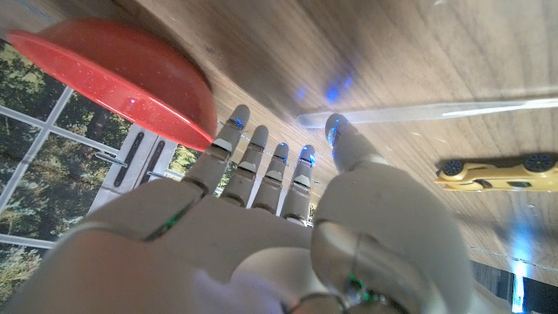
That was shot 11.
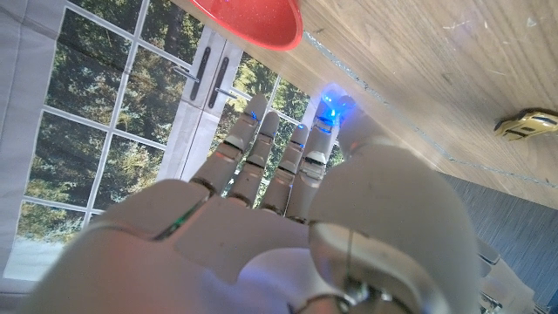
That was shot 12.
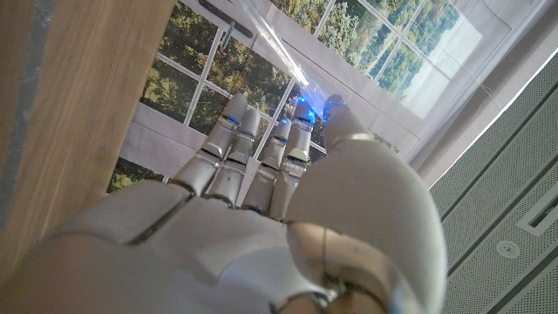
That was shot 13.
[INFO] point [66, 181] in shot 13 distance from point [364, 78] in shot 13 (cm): 67.5
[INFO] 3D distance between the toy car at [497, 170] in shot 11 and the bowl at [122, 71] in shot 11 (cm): 25.5
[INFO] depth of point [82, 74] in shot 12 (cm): 40.9
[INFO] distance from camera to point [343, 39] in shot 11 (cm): 10.3
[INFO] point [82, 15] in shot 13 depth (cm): 23.7
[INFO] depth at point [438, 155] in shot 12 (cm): 52.9
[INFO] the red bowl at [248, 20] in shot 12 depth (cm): 24.7
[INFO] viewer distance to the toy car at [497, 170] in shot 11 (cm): 13.7
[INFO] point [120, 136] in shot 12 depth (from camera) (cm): 46.0
